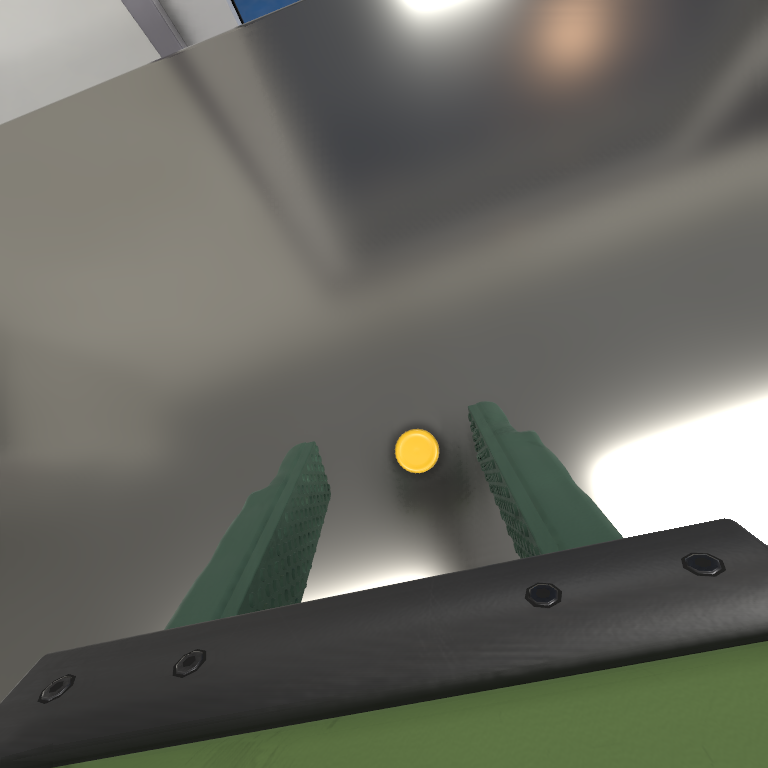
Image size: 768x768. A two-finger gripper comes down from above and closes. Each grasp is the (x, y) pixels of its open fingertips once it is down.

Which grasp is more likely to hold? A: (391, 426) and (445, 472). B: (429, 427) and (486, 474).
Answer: A

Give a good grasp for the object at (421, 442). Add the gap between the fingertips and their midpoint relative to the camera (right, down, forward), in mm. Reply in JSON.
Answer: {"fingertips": [[414, 414], [419, 488]], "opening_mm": 52, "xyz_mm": [24, 48, 336]}

